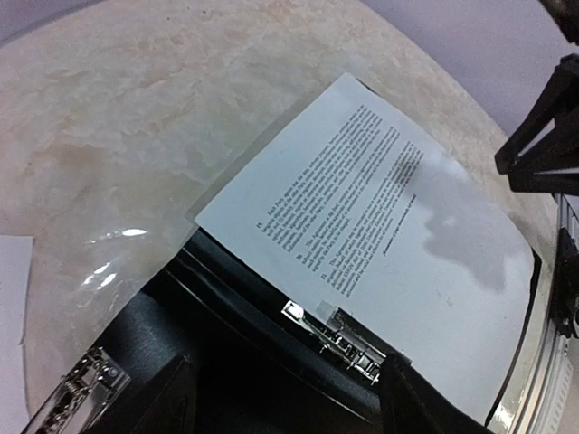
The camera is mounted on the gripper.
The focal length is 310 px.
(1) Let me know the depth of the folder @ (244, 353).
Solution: 7.2 inches
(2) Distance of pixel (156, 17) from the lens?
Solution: 11.6 inches
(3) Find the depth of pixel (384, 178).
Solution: 9.6 inches
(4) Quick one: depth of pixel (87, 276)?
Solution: 6.8 inches
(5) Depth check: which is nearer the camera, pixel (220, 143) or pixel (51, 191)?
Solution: pixel (51, 191)
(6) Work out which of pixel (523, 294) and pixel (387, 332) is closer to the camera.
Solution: pixel (387, 332)
